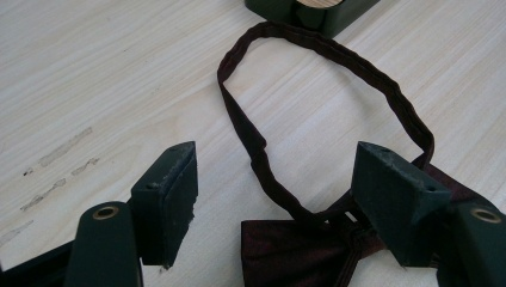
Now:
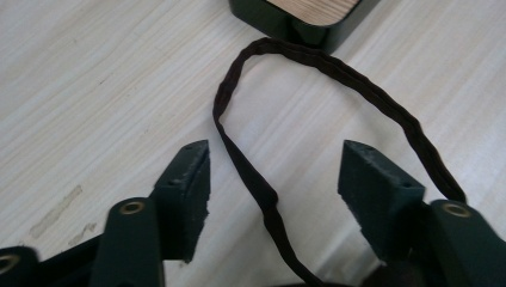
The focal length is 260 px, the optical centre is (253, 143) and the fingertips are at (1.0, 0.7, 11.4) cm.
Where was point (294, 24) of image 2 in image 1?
[297, 11]
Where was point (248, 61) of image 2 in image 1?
[255, 42]
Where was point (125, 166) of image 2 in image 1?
[134, 115]
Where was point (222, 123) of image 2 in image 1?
[226, 85]
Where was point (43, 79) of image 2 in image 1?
[76, 45]
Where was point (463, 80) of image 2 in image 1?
[445, 68]
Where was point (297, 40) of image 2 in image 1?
[299, 24]
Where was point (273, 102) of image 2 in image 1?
[273, 73]
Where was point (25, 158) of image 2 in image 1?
[48, 103]
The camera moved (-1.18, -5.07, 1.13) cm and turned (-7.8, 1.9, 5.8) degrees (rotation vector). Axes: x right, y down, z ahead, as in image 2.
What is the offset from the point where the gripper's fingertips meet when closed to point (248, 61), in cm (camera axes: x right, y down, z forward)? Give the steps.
Same point in image 1: (255, 42)
Lens distortion: small
Without the rotation = (255, 42) rotated by (7.8, -1.9, -5.8) degrees = (233, -1)
Parallax in y = -1 - 61 = -62 px
Pixels from centre = -1 - 143 = -144 px
Depth = (focal length * move down - pixels from centre * move ahead) / parallax = (260 * (-5.07) - (-144) * 1.13) / (-62) = (-1318.2 - (-162.72)) / (-62) = -1155.48 / (-62) = 18.6 cm
Right of the camera = (x - centre x) * depth / focal length = (248 - 253) * 18.6 / 260 = -0.4 cm
Down from the camera = (y - centre y) * depth / focal length = (61 - 143) * 18.6 / 260 = -5.9 cm
Offset = (right, down, depth) - fingertips = (-0.4, -5.9, 18.6) - (1.0, 0.7, 11.4) = (-1.4, -6.6, 7.2) cm
Between the fingers? no
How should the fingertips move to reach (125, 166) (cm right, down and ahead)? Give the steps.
Same point in image 1: (134, 115)
Lens distortion: small
Without the rotation = (134, 115) rotated by (7.8, -1.9, -5.8) degrees = (117, 91)
Parallax in y = 91 - 166 = -75 px
Pixels from centre = 91 - 143 = -52 px
Depth = (focal length * move down - pixels from centre * move ahead) / parallax = (260 * (-5.07) - (-52) * 1.13) / (-75) = (-1318.2 - (-58.76)) / (-75) = -1259.44 / (-75) = 16.8 cm
Right of the camera = (x - centre x) * depth / focal length = (125 - 253) * 16.8 / 260 = -8.3 cm
Down from the camera = (y - centre y) * depth / focal length = (166 - 143) * 16.8 / 260 = 1.5 cm
Offset = (right, down, depth) - fingertips = (-8.3, 1.5, 16.8) - (1.0, 0.7, 11.4) = (-9.3, 0.8, 5.4) cm
Between the fingers? no
